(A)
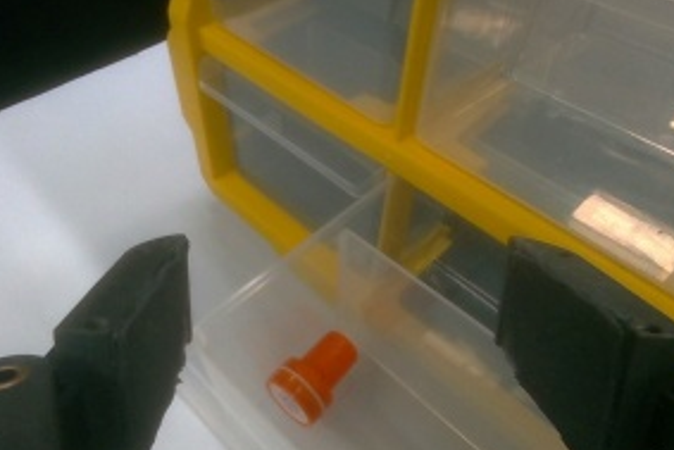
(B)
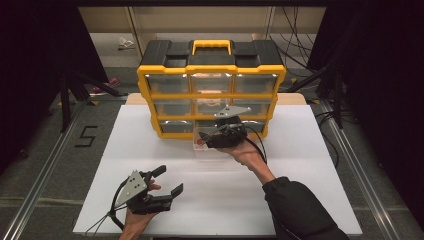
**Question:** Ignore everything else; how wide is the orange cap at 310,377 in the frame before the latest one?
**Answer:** approx. 0.9 inches

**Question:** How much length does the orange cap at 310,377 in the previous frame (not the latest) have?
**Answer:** approx. 1.5 inches

